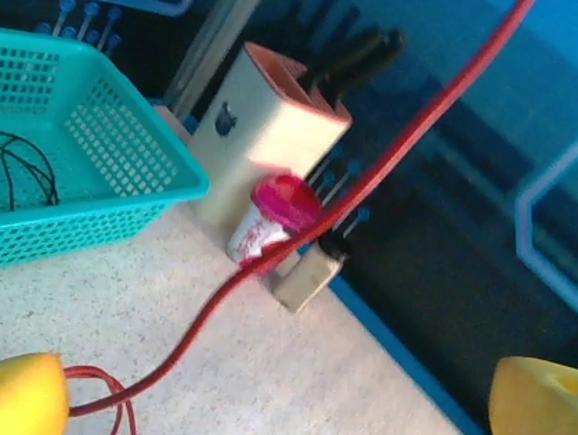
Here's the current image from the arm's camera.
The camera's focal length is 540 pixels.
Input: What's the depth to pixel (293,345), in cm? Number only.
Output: 62.8
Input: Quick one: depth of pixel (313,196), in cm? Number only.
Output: 66.0
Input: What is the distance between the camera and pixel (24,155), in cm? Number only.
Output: 57.5
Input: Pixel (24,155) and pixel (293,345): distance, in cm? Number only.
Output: 36.8
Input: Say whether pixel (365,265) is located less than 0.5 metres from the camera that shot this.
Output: no
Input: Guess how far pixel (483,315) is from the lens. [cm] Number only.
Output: 71.7
